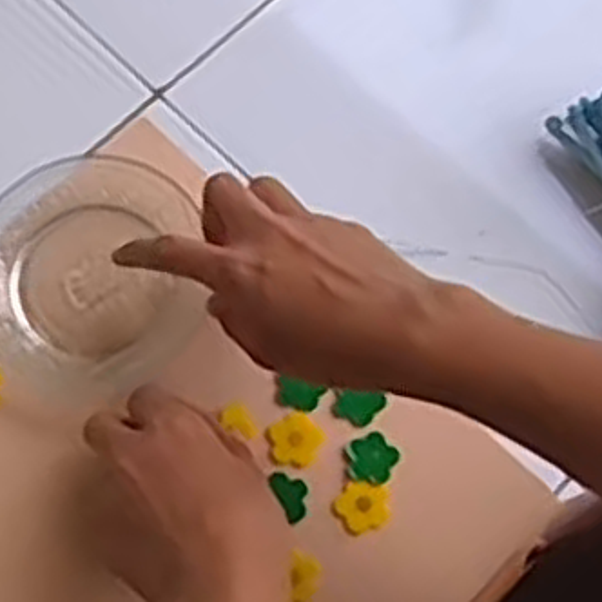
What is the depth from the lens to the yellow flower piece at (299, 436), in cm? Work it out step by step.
Edges: (266, 437), (325, 437)
Real size across the view ≈ 2.7 cm
Apparent size = 325 − 266 = 59 px
Focal length ≈ 1170 px
Distance = focal length × real size / apparent size = 1170 × 2.7 / 59 = 53.5 cm
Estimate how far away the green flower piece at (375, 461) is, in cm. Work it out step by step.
Edges: (343, 457), (400, 457)
Real size across the view ≈ 2.6 cm
Apparent size = 400 − 343 = 57 px
Distance = focal length × real size / apparent size = 1170 × 2.6 / 57 = 53.4 cm
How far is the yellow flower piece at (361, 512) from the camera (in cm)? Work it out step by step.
Edges: (332, 508), (390, 508)
Real size across the view ≈ 2.6 cm
Apparent size = 390 − 332 = 58 px
Distance = focal length × real size / apparent size = 1170 × 2.6 / 58 = 52.4 cm
